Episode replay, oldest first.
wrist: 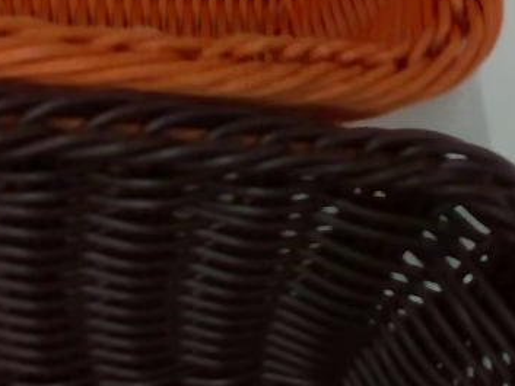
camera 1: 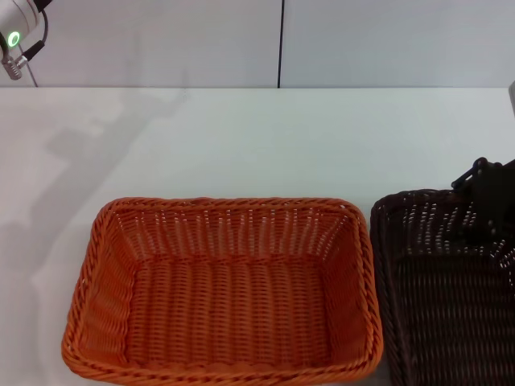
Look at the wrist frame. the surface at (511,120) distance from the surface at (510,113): 0.003 m
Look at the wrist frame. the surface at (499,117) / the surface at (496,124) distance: 0.003 m
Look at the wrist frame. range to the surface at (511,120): 0.293 m
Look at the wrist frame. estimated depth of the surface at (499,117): 0.292 m
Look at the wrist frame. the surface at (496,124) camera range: 0.291 m
